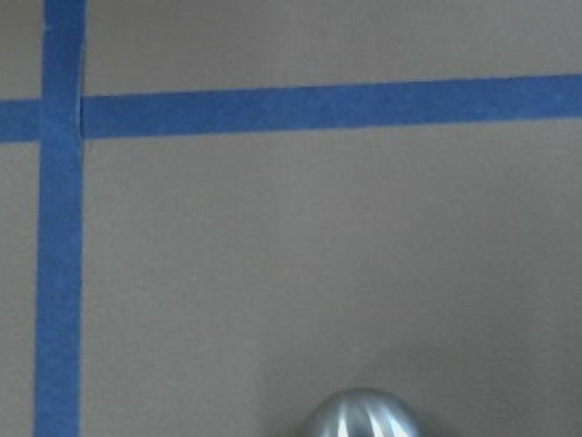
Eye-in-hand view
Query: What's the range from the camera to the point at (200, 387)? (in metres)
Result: About 0.16 metres.
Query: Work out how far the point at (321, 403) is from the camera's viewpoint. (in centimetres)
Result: About 15 centimetres.
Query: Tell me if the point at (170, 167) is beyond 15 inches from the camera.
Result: No.
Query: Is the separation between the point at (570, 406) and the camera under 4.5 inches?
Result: No.
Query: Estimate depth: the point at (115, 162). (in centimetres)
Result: About 17 centimetres.
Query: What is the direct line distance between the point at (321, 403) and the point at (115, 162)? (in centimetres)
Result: About 7 centimetres.
